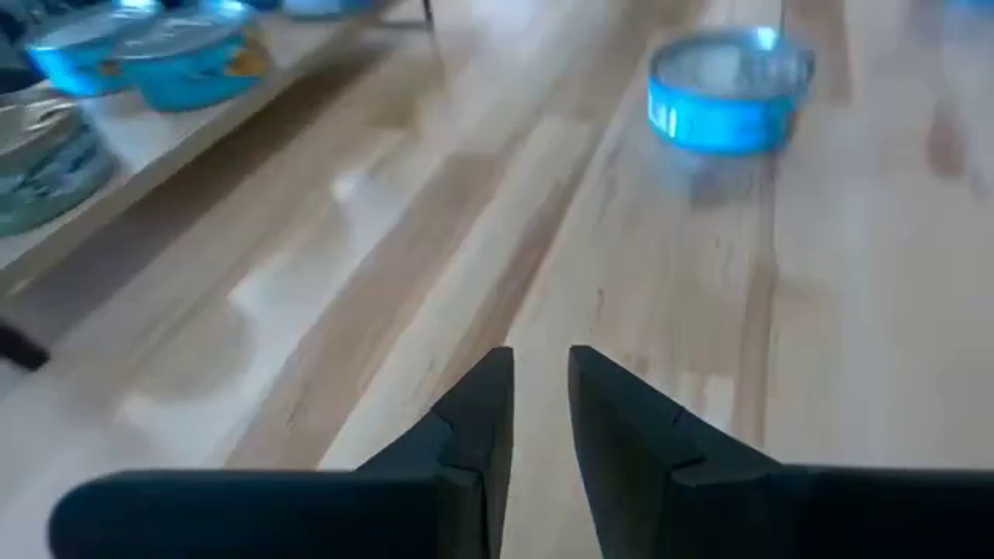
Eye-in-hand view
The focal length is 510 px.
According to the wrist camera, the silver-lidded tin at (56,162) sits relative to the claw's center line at 3.0 cm up.
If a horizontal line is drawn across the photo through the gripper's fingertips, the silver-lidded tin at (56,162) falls above it.
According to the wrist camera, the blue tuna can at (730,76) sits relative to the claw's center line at 6.9 cm up.
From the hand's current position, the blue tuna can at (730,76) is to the right.
